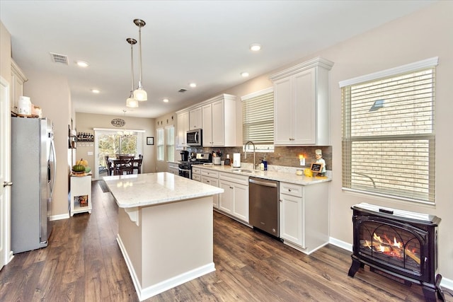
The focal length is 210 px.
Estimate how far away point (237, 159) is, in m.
4.234
